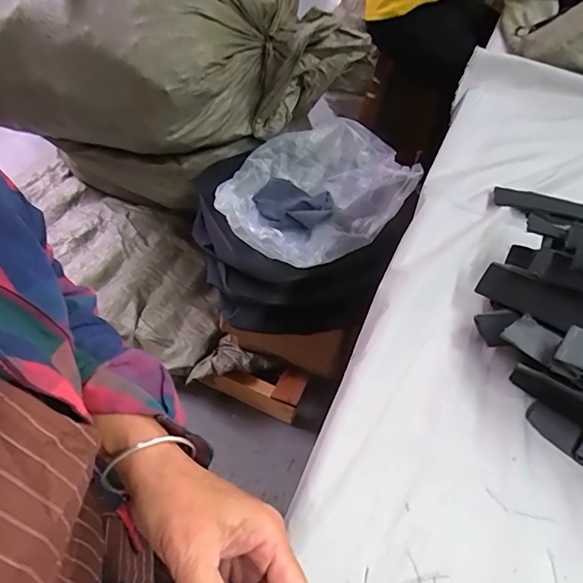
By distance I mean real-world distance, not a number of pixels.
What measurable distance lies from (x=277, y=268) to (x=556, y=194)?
1.572ft

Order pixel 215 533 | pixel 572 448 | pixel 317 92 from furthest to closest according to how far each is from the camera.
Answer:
pixel 317 92, pixel 572 448, pixel 215 533

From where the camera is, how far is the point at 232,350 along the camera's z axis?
3.953 feet

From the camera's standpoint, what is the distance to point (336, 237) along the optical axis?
0.95m

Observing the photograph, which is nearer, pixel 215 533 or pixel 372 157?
pixel 215 533

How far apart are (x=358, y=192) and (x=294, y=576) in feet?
2.79

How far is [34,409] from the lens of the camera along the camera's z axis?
0.645ft

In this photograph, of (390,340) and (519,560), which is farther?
(390,340)

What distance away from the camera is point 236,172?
103.0 cm

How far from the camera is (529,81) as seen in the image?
91.0 cm

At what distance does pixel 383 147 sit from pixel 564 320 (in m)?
0.70

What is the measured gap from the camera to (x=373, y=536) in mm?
370

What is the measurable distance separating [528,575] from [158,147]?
106.2cm

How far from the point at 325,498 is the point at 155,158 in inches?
40.80

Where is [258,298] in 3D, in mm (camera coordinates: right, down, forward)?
(-66, 14, 922)

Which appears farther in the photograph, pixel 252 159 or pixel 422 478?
pixel 252 159

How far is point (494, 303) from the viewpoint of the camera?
1.731ft

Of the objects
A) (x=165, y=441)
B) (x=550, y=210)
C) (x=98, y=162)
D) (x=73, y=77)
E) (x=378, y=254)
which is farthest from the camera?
(x=98, y=162)

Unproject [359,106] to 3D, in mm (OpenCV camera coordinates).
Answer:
(275, -748, 1885)

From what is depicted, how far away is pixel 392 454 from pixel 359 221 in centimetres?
65.0

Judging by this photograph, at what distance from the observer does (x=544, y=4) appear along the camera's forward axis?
1.17m

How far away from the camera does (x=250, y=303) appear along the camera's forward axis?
0.94 meters

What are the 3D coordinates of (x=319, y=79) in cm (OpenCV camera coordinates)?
(6.8, -51.7, 113.6)
